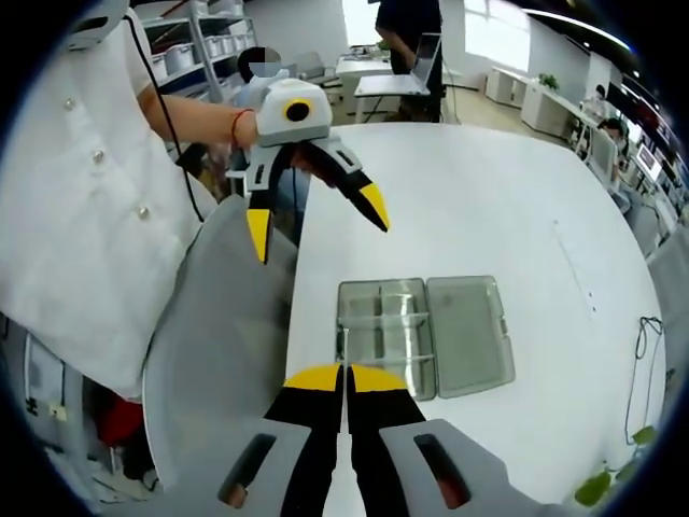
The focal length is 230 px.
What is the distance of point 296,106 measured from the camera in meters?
0.169

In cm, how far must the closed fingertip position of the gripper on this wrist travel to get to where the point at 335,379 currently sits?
3.7

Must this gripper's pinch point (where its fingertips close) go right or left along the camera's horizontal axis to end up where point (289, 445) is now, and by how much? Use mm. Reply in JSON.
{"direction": "left", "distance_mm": 20}

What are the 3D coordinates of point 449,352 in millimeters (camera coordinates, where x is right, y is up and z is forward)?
(133, -114, 254)

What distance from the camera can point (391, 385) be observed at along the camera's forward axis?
0.085m

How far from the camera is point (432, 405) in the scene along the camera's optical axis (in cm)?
23.8

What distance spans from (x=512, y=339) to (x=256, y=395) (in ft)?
1.242

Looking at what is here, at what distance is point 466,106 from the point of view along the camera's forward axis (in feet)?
8.386

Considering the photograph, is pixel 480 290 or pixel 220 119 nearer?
pixel 220 119

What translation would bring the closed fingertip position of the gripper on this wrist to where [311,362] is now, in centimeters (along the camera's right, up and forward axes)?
(-5.0, -7.5, 16.7)

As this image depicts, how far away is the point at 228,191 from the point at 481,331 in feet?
4.125

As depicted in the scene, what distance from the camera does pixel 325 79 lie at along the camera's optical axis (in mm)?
2530

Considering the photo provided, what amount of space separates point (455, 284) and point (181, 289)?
14.39 inches

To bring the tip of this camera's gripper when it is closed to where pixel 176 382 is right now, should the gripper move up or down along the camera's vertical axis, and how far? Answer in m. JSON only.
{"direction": "down", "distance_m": 0.069}

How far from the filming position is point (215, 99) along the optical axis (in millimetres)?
1331

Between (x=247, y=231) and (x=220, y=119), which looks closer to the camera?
(x=220, y=119)

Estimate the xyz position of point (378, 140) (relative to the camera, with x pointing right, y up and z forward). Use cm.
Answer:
(9.8, 36.0, 59.5)

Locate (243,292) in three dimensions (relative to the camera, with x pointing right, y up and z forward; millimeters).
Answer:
(-148, -42, 308)

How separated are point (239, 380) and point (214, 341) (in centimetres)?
6.1

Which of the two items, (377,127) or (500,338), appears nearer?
(500,338)

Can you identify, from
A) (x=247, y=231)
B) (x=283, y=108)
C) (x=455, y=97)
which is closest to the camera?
(x=283, y=108)

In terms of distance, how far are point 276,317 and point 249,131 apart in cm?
27.3

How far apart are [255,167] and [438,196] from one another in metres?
0.375

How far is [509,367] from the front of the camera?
0.219m

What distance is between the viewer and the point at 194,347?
0.217 meters

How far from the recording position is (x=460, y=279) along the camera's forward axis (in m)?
0.297

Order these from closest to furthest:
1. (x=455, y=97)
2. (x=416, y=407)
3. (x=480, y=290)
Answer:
(x=416, y=407) → (x=480, y=290) → (x=455, y=97)
